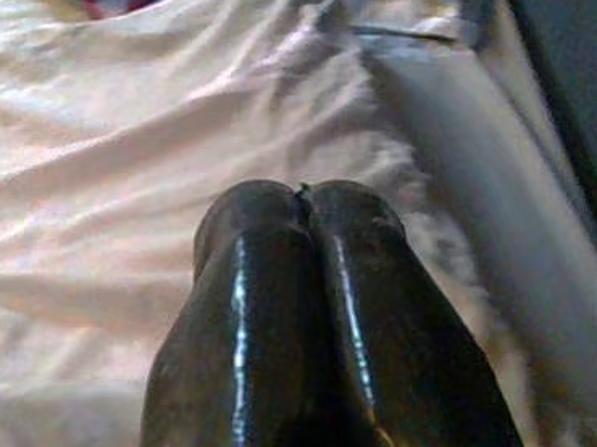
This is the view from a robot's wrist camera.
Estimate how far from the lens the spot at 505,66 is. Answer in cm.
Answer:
60.2 cm.
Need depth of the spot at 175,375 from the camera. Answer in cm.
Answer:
6.2 cm.
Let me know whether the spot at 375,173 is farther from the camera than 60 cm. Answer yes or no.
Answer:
No.
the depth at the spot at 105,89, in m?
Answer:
0.482 m.
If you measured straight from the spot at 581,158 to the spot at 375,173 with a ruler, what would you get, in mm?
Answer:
216 mm.
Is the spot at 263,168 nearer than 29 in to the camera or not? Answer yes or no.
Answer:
Yes.
